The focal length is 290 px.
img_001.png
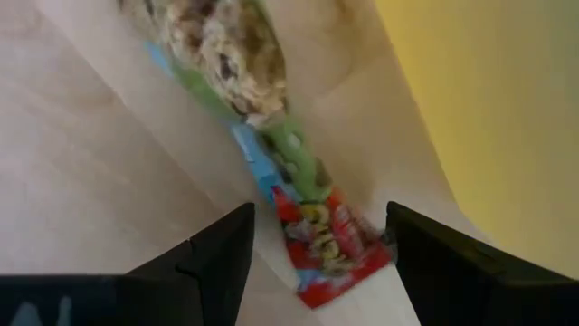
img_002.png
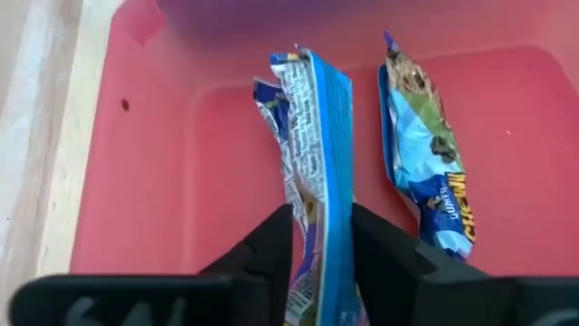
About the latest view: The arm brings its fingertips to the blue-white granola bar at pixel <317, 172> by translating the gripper 2mm left, 20mm up and 8mm back.
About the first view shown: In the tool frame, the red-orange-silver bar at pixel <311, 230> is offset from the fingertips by 3mm left, 4mm down and 5mm back.
